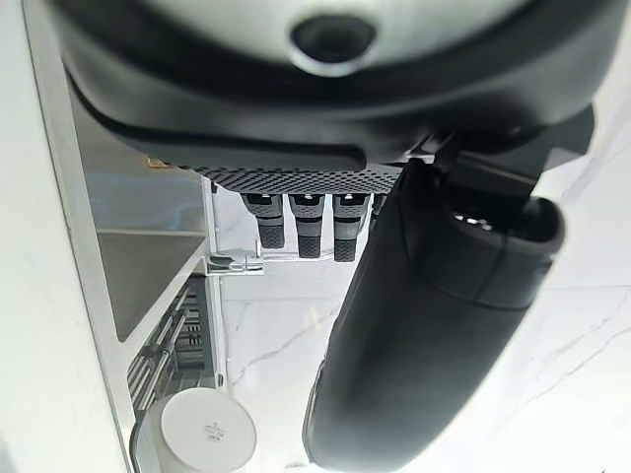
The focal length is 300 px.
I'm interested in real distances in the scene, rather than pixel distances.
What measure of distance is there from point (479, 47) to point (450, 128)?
0.016m

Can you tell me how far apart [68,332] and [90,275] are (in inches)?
1.28

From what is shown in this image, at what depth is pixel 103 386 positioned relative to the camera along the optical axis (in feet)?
0.583

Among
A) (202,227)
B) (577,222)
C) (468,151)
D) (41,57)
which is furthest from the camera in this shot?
(577,222)

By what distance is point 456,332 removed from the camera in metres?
0.073

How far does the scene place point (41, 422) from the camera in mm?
154

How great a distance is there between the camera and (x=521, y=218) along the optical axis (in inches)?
2.49

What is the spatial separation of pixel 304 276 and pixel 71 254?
0.617 m

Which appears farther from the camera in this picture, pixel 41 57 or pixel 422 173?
pixel 41 57

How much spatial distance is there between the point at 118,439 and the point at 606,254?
0.990m

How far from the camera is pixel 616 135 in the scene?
65.0 cm

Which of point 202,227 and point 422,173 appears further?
point 202,227

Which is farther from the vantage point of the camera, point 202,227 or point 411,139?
point 202,227

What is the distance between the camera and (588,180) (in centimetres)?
67.3

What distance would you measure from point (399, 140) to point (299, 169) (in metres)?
0.027

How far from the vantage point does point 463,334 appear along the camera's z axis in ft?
0.239

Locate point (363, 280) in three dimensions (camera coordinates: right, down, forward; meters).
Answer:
(0.009, 0.009, 0.085)

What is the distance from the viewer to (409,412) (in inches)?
3.30

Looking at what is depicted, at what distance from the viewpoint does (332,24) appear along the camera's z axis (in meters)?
0.046

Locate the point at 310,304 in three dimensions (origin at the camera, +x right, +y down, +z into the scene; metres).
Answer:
(-0.054, 0.151, 0.794)

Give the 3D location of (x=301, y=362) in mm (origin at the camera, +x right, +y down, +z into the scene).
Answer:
(-82, 322, 847)

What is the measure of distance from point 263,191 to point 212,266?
0.476 metres

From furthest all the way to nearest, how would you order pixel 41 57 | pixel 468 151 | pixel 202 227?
1. pixel 202 227
2. pixel 41 57
3. pixel 468 151
